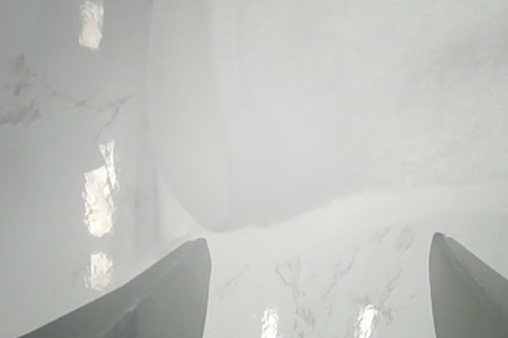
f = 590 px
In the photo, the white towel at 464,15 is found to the right of the gripper.
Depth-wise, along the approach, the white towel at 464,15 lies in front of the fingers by nine centimetres.
